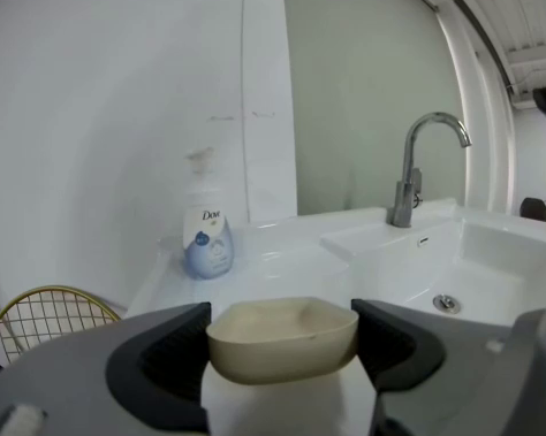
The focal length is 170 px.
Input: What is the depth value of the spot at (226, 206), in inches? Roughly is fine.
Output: ~12 in
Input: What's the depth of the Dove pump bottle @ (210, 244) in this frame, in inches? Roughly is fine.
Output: ~8 in
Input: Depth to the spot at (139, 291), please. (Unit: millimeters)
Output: ~146 mm
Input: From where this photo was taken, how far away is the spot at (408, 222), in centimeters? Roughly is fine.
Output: ~34 cm
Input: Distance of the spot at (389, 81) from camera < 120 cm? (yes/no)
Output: Yes
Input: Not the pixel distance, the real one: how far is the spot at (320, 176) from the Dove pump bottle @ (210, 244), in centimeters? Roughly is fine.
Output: ~39 cm
